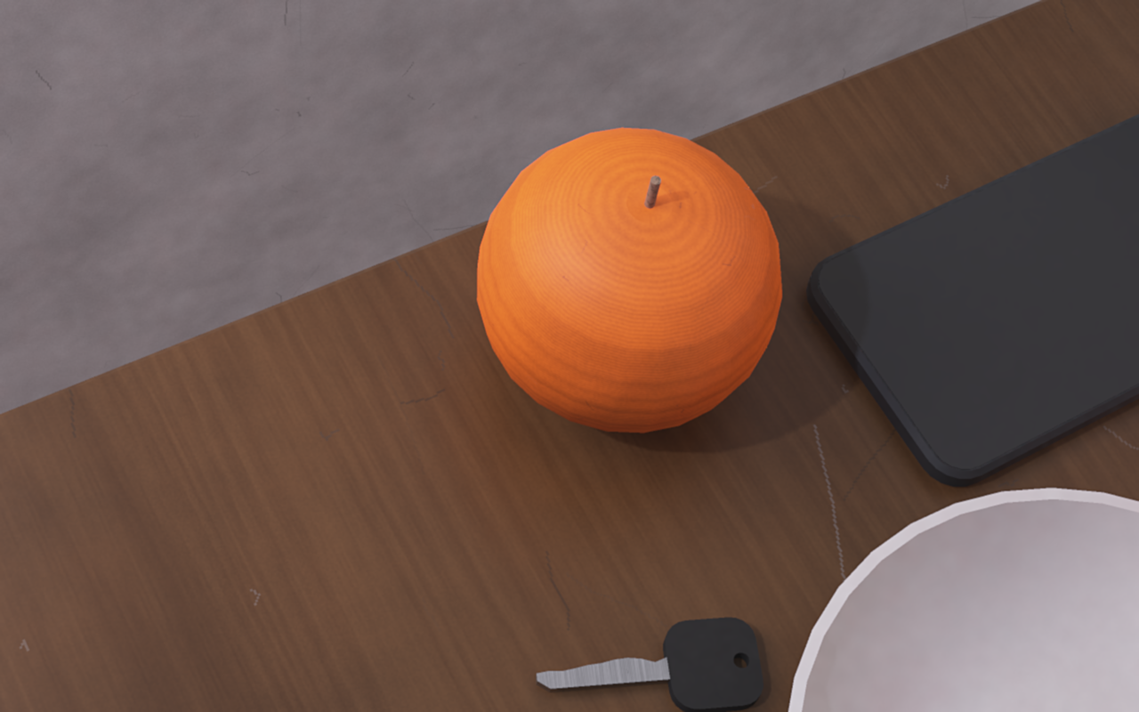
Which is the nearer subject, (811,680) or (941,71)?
(811,680)

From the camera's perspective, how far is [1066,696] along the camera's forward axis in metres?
0.487

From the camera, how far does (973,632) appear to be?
489 millimetres

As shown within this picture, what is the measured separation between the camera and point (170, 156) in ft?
2.845

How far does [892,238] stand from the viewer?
54.3 centimetres

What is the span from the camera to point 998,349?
0.529m

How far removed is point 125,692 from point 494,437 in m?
0.112

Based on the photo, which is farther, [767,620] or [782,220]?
[782,220]

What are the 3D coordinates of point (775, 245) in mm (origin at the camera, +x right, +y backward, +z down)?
(51, -485, -27)

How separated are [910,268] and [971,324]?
2.3 centimetres

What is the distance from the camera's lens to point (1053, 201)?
55.5 centimetres

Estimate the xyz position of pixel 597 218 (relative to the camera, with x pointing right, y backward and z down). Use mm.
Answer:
(7, -462, -32)

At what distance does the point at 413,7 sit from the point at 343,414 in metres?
0.396

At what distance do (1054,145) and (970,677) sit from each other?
6.75 inches

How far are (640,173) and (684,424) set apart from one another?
0.079 m

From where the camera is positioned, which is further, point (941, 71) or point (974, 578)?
point (941, 71)

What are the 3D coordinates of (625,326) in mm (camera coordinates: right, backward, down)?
(13, -459, -7)

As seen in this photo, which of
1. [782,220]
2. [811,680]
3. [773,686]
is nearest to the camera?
[811,680]

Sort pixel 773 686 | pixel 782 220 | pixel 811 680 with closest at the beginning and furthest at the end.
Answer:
pixel 811 680
pixel 773 686
pixel 782 220

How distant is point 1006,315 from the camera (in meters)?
0.535

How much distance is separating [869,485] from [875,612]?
0.049 meters

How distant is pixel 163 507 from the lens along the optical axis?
19.27 inches

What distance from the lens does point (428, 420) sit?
1.670 feet
